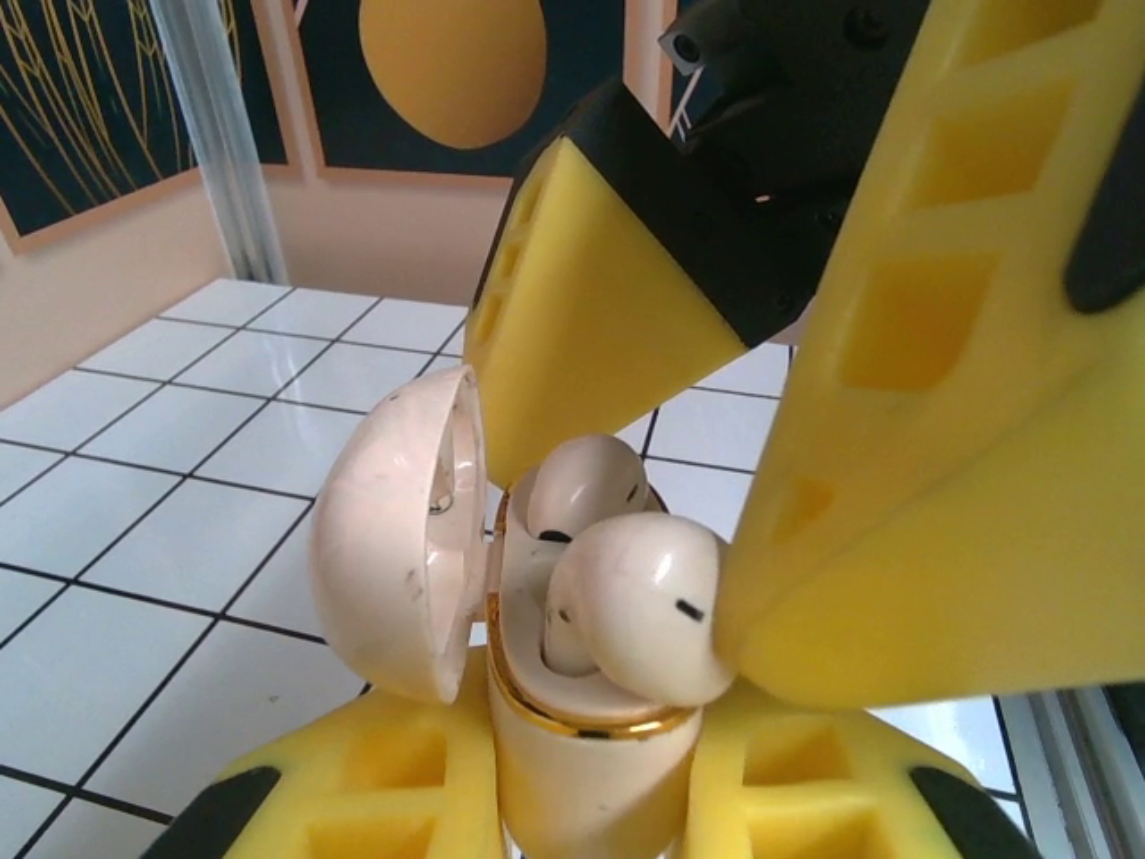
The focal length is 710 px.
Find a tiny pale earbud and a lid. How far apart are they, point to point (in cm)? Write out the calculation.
Tiny pale earbud: pixel (634, 586), depth ≈ 6.2 cm
Lid: pixel (399, 510), depth ≈ 6.7 cm
Difference in the image plane ≈ 2.2 cm
Depth difference = 6.7 − 6.2 = 0.5 cm
Distance = √(difference in the image plane² + depth difference²) = √(2.2² + 0.5²) = 2.3 cm
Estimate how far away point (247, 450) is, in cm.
50.8
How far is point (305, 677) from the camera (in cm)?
35.4
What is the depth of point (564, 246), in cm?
13.0
